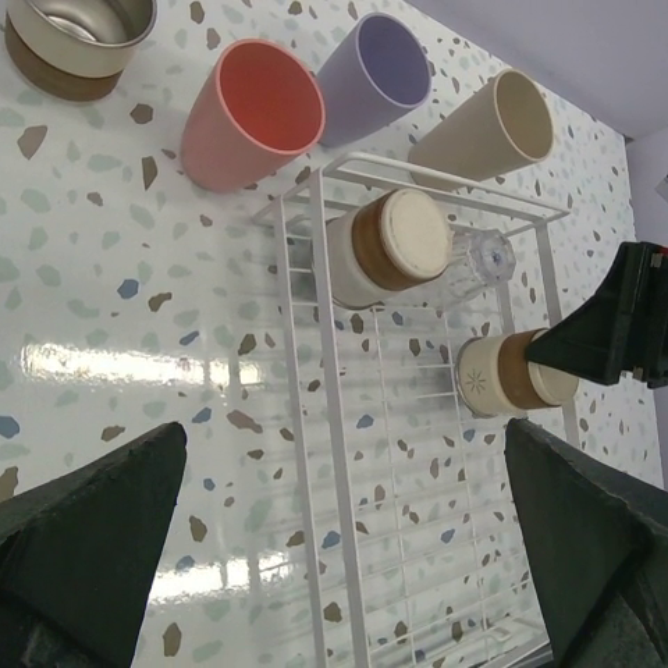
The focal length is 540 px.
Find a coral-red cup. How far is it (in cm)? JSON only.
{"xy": [258, 112], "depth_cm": 39.7}
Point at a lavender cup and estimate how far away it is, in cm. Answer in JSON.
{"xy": [390, 54], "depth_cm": 45.8}
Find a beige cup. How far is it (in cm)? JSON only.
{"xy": [498, 132], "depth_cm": 46.8}
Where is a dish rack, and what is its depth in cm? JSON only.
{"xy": [418, 562], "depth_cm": 49.7}
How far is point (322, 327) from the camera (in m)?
0.351
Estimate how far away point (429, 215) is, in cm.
38.6
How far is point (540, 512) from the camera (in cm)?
11.8
